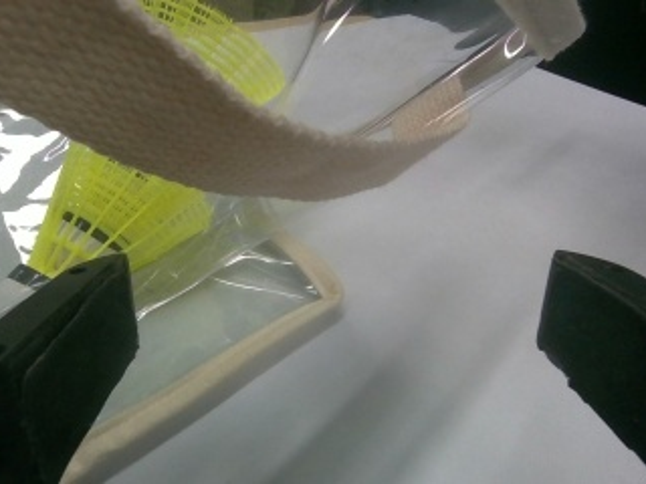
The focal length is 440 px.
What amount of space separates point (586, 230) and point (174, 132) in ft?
0.979

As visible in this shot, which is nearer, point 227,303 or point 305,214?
point 227,303

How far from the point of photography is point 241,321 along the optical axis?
0.174 m

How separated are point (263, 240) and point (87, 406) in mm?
141

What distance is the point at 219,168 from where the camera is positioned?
0.224ft

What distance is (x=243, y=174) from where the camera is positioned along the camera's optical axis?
0.071 m

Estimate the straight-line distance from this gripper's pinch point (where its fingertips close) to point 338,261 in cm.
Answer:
10.7

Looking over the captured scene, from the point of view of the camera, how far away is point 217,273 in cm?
19.1

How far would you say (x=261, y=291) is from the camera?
0.189m

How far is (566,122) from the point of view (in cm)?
44.0

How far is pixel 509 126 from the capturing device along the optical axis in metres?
0.405

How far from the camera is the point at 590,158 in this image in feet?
1.262

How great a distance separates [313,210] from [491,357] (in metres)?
0.116

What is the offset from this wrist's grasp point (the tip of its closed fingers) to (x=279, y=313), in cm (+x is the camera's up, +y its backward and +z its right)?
(-2.4, -6.9, -2.1)

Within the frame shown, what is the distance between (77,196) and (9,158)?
0.408 feet

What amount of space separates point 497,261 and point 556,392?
7.9cm

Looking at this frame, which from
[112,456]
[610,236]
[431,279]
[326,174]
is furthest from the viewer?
[610,236]

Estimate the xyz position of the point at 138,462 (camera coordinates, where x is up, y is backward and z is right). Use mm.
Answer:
(-68, -129, -56)

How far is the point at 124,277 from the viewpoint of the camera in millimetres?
83

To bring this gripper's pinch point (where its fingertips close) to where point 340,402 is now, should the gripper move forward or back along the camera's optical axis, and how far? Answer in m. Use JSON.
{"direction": "forward", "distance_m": 0.048}

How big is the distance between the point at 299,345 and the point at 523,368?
0.098 m

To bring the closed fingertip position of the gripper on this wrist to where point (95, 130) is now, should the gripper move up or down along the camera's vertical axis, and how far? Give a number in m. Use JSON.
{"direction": "up", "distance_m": 0.022}

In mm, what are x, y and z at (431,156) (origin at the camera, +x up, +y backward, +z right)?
(63, -326, 78)

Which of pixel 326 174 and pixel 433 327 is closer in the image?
pixel 326 174

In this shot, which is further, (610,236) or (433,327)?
(610,236)

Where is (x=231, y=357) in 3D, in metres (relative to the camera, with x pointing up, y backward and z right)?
(-0.041, -0.154, -0.033)

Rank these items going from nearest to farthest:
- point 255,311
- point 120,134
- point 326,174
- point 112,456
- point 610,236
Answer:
point 120,134 → point 326,174 → point 112,456 → point 255,311 → point 610,236
